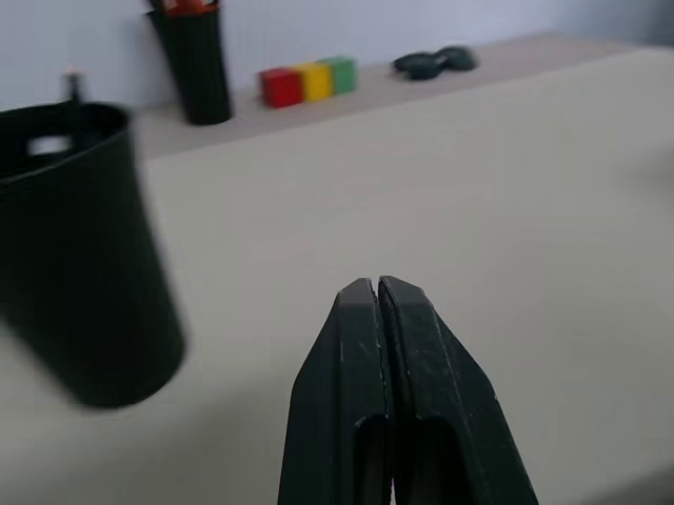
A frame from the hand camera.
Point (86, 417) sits one hundred seventy-nine millimetres from the camera.
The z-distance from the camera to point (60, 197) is one hundred twenty-four millimetres.
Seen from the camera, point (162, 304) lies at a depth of one hundred eighty-one millimetres.
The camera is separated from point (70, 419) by one hundred seventy-eight millimetres.
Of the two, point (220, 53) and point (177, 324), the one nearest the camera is point (177, 324).
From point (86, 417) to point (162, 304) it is fifty-nine millimetres.
